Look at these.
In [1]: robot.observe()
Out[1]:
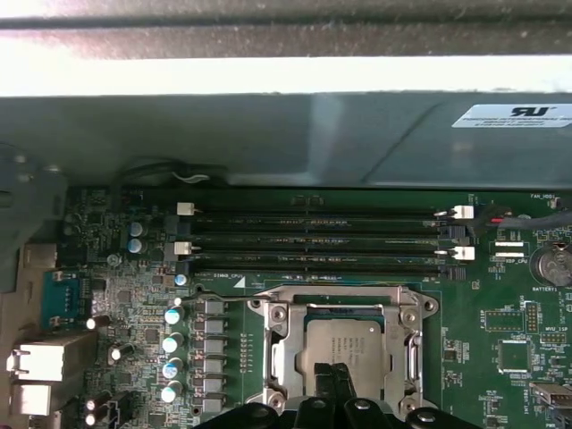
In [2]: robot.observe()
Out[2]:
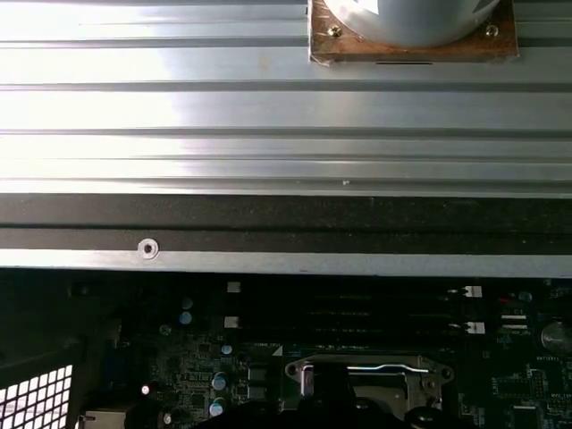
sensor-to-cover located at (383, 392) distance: 0.21 metres
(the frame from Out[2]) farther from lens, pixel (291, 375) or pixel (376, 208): pixel (291, 375)
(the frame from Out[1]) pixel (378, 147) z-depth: 0.12 metres
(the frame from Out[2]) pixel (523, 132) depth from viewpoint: 0.27 metres
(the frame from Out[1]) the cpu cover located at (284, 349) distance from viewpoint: 0.18 metres
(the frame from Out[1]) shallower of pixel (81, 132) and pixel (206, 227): pixel (81, 132)
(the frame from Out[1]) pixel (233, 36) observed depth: 0.05 metres
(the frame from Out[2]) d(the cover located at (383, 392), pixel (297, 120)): 0.19 metres
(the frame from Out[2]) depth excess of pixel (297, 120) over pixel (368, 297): 0.05 metres
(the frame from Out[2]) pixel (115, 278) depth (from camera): 0.18 metres
